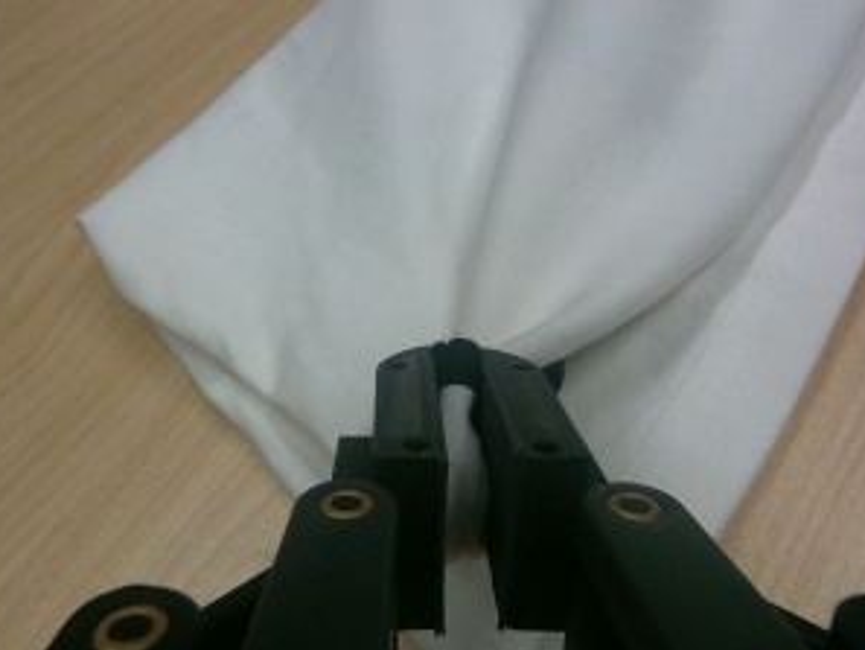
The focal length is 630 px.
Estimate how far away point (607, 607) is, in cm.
6.1
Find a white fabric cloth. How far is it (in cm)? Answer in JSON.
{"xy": [581, 182], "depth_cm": 14.6}
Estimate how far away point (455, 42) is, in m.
0.175
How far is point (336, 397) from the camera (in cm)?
11.6
